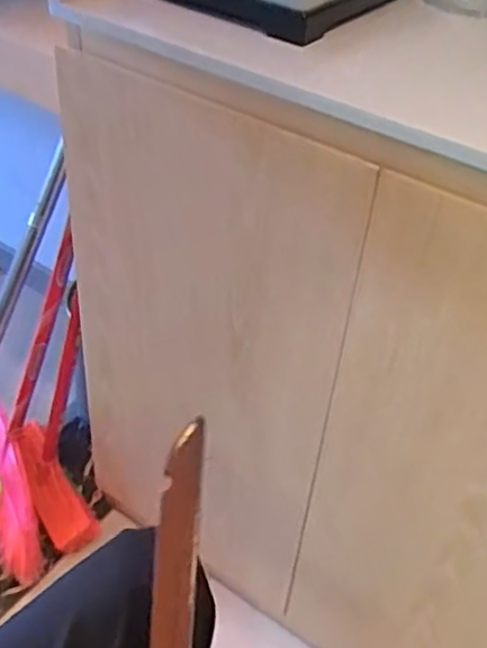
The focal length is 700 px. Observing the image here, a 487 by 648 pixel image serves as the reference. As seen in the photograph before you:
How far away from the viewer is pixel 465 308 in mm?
560

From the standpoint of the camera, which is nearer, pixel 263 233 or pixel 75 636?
pixel 75 636

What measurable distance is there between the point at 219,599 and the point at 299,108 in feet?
2.755

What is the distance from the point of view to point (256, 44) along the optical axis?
0.626m

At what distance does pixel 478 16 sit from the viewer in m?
0.728

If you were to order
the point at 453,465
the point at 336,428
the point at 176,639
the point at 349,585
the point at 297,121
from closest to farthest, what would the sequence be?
the point at 176,639
the point at 297,121
the point at 453,465
the point at 336,428
the point at 349,585

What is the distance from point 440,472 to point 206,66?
42.9 cm

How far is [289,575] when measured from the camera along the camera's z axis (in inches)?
37.33

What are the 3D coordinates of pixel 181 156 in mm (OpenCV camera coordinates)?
(-62, -172, 707)

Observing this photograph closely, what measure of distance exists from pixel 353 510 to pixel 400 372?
9.11 inches

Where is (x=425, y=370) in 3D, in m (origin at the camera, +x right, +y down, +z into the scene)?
(0.161, 0.040, 0.611)

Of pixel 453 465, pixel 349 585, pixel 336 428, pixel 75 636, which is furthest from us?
pixel 349 585

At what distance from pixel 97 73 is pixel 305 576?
669mm

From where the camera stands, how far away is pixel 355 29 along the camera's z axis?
67.9 centimetres

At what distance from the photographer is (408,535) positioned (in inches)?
29.80

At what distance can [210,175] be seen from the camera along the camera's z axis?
0.697 meters

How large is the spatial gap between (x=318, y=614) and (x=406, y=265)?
1.925 feet

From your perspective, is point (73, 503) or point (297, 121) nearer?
point (297, 121)

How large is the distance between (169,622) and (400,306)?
31.9 centimetres

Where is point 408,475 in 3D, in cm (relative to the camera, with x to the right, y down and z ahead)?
(16.5, 14.9, 69.5)

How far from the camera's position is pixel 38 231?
3.093ft

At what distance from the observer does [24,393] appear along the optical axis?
1087 mm

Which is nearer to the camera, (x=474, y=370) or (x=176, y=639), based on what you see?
(x=176, y=639)
